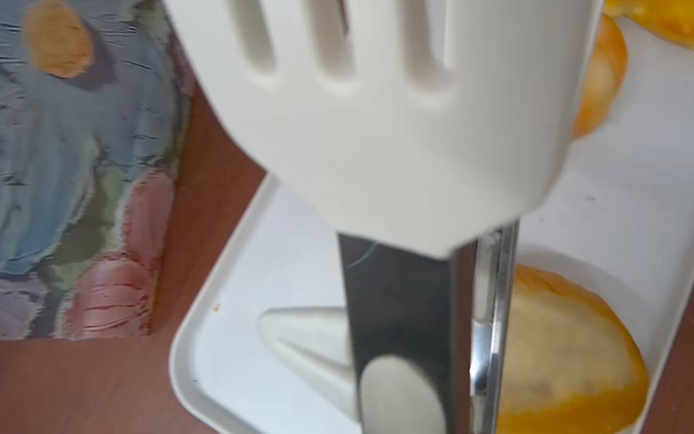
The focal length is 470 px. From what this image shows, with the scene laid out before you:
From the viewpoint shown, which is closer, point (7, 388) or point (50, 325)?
point (50, 325)

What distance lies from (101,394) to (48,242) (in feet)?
0.410

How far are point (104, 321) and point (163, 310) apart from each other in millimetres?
47

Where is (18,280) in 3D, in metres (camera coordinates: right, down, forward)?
(-0.142, 0.025, 0.239)

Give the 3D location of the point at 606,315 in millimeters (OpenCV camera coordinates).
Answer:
(138, 49, 233)

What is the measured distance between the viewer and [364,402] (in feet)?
0.242

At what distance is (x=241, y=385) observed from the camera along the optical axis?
312 millimetres

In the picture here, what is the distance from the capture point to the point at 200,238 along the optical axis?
0.343 meters

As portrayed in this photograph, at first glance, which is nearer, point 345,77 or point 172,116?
point 345,77

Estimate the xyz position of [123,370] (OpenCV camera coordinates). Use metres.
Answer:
(-0.138, 0.091, 0.335)

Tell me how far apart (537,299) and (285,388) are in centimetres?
16.3

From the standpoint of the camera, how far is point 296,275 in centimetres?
31.8

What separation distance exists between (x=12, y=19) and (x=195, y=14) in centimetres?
22.0

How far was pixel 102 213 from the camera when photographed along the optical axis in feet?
0.935

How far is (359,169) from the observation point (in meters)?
0.057

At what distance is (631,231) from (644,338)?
2.43 inches

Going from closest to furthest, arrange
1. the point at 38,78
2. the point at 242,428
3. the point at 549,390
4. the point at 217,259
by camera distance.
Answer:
1. the point at 549,390
2. the point at 38,78
3. the point at 242,428
4. the point at 217,259

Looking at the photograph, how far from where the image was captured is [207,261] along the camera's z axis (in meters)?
0.339

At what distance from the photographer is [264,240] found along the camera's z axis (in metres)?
0.328

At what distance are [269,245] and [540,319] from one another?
180 mm

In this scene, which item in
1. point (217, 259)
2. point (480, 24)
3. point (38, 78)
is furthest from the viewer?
point (217, 259)

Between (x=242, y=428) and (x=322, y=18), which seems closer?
(x=322, y=18)

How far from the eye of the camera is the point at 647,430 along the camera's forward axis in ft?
0.830
